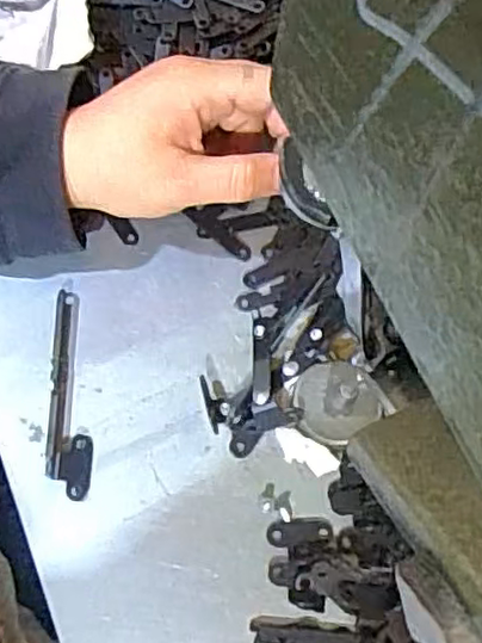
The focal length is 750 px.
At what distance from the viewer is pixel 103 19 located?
1.386 ft

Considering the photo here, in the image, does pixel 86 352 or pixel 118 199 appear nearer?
pixel 118 199

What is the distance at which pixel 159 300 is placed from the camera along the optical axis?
0.383 metres

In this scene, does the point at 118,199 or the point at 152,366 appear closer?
the point at 118,199

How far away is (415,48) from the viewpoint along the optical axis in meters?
0.097

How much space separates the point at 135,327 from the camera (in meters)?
0.377

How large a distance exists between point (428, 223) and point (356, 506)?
0.847ft

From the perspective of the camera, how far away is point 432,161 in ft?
0.346

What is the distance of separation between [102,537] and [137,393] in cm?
6.7

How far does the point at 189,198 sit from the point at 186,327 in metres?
0.075

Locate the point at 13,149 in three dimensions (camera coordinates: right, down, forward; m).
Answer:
(-0.102, -0.077, 0.328)

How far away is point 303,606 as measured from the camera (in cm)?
34.0

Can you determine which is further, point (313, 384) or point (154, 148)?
point (313, 384)

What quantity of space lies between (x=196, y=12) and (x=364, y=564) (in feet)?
0.989

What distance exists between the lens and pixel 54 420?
35.9 cm

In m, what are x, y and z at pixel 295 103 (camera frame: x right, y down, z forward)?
(0.011, -0.043, 0.145)

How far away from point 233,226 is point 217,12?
0.126 meters

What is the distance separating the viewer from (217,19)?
1.362 feet

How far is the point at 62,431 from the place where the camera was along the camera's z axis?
0.358 meters

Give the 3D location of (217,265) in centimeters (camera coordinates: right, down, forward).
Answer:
(-1.2, -2.9, 38.9)

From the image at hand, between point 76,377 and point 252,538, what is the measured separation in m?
0.111
